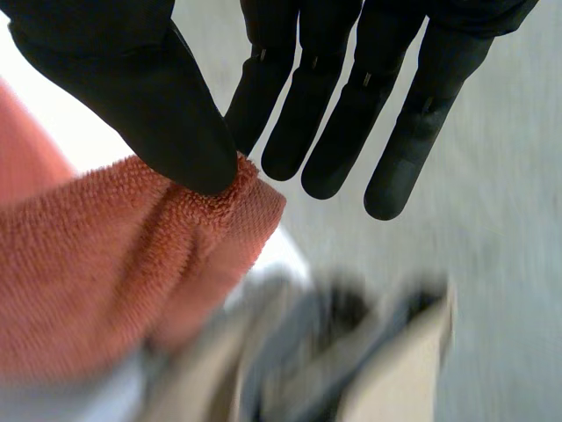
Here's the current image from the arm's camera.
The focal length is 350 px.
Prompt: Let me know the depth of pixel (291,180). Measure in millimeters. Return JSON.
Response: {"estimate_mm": 600}

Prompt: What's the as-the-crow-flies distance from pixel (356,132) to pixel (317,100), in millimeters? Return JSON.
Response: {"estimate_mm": 20}

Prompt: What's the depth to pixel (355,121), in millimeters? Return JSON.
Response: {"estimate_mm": 134}

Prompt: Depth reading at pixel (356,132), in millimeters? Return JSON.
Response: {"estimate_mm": 135}

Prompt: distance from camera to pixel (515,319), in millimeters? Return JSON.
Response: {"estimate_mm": 564}

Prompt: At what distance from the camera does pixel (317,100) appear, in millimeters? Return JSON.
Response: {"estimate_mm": 137}

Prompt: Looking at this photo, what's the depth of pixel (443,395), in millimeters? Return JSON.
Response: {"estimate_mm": 622}

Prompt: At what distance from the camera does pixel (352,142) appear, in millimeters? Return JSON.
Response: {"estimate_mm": 136}

